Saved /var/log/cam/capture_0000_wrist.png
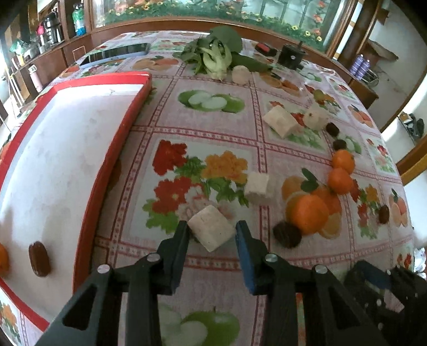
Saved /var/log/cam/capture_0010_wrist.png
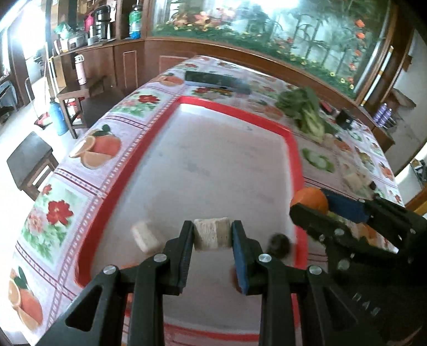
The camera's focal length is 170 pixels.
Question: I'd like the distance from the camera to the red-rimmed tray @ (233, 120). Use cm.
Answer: 28.0 cm

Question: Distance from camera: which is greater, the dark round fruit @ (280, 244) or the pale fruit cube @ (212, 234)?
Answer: The dark round fruit

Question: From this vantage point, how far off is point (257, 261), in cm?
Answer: 7.4 cm

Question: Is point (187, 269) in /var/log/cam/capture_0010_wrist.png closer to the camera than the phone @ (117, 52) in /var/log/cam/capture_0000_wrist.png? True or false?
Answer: True

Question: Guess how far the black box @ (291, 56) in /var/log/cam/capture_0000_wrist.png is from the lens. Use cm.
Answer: 31.8 cm

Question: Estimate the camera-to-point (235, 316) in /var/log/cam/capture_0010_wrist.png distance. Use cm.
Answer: 11.6 cm

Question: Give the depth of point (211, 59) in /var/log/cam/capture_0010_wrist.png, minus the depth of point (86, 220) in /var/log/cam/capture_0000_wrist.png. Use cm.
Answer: 42.0 cm

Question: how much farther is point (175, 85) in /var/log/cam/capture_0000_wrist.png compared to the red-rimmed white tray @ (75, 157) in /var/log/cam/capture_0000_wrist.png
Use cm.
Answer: 8.2 cm

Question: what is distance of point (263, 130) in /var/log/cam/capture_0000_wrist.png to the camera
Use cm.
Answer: 19.5 cm

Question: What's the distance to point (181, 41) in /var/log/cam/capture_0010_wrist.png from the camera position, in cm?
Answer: 92.2 cm

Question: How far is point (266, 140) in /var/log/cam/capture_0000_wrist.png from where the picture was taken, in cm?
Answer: 18.7 cm

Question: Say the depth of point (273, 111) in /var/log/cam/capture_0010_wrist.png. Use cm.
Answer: 35.8 cm

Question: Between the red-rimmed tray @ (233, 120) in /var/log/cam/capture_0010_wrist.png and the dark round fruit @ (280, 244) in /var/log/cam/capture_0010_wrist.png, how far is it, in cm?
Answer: 21.0 cm

